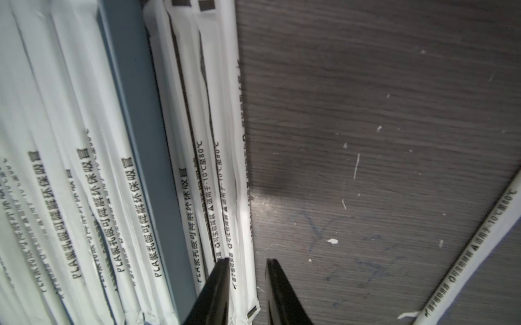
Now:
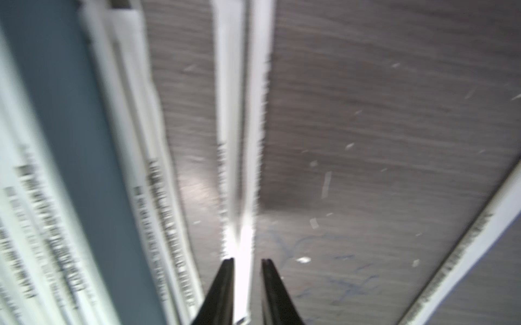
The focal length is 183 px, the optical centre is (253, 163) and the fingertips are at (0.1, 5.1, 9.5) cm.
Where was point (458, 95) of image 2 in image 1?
[481, 78]
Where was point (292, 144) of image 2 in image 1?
[326, 127]
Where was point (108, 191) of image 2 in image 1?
[157, 172]
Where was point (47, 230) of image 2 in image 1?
[98, 211]
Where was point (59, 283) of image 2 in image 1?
[103, 264]
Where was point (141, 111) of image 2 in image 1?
[193, 97]
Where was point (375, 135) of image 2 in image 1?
[403, 117]
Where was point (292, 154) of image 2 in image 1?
[326, 137]
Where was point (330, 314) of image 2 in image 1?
[357, 297]
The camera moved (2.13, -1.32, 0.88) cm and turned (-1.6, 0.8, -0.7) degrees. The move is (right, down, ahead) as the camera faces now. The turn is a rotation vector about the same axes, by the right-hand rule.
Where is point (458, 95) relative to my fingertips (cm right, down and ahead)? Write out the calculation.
In image 1: (481, 78)
Lens distortion: small
Corrected for the turn = (481, 78) rotated by (1.6, -0.8, 0.7) degrees = (479, 76)
Parallax in x = 479 - 458 = 21 px
Pixels from centre = 479 - 253 = 226 px
Depth = (focal length · move right - pixels from centre · move ahead) / parallax = (183 · 2.13 - 226 · 0.88) / 21 = (389.79 - 198.88) / 21 = 190.91 / 21 = 9.1 cm
Right of the camera ≈ 10.2 cm
Down from the camera ≈ -3.2 cm
From the fingertips = (right, down, depth) - fingertips = (10.2, -3.2, 9.1) - (0.1, 5.1, 9.5) = (10.1, -8.3, -0.4) cm
Between the fingers? no
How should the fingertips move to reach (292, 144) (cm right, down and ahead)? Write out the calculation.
In image 1: (326, 127)
Lens distortion: small
Corrected for the turn = (326, 127) rotated by (1.6, -0.8, 0.7) degrees = (324, 123)
Parallax in x = 324 - 292 = 32 px
Pixels from centre = 324 - 253 = 71 px
Depth = (focal length · move right - pixels from centre · move ahead) / parallax = (183 · 2.13 - 71 · 0.88) / 32 = (389.79 - 62.48) / 32 = 327.31 / 32 = 10.2 cm
Right of the camera = (x - centre x) · depth / focal length = (292 - 253) · 10.2 / 183 = 2.2 cm
Down from the camera = (y - centre y) · depth / focal length = (144 - 163) · 10.2 / 183 = -1.1 cm
From the fingertips = (right, down, depth) - fingertips = (2.2, -1.1, 10.2) - (0.1, 5.1, 9.5) = (2.1, -6.2, 0.7) cm
Between the fingers? no
